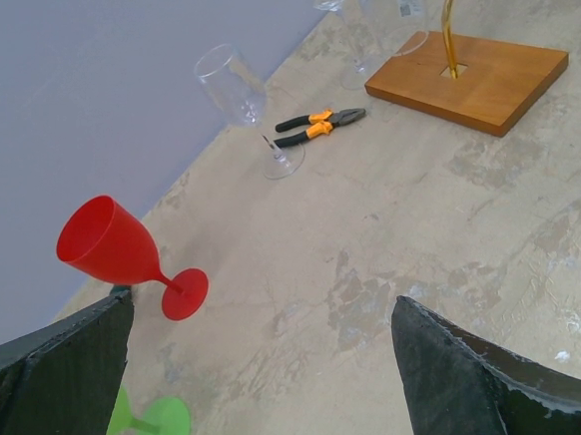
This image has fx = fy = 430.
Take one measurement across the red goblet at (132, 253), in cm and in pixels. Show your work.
True span ≈ 18.2 cm
Endpoints: (69, 220), (206, 293)
Span in pixels = √((206 - 69)² + (293 - 220)²) = 155 px
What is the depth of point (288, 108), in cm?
69.0
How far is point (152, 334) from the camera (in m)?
0.55
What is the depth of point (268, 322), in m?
0.48
